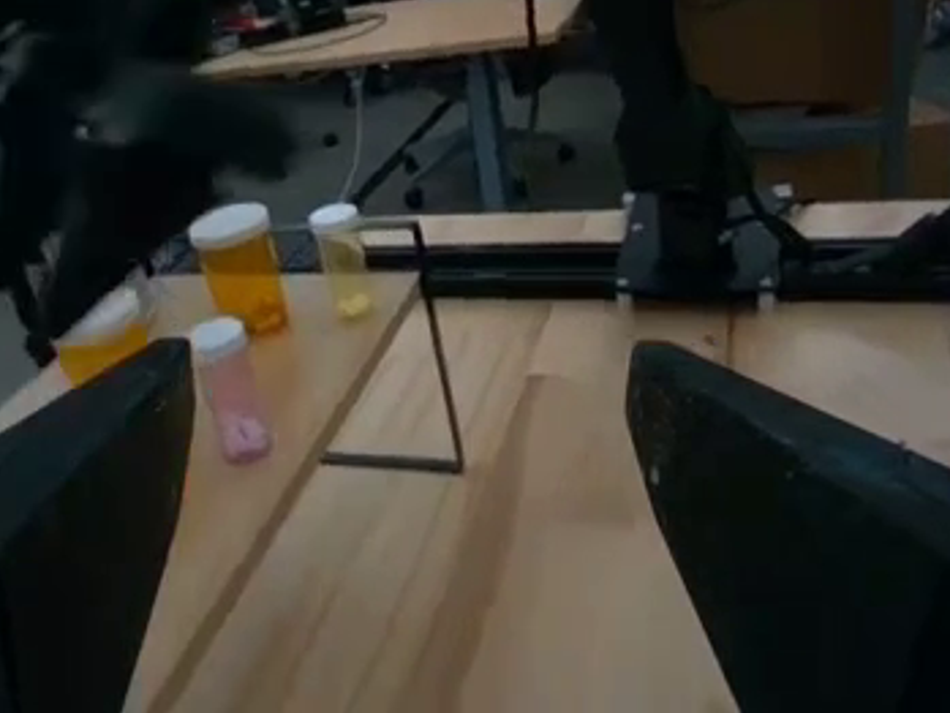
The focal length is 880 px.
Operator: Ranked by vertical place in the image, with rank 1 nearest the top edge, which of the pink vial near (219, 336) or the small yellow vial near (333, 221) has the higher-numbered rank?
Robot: The pink vial
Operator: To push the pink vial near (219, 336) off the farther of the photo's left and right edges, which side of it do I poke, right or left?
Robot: Left
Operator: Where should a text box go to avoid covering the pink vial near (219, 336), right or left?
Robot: Right
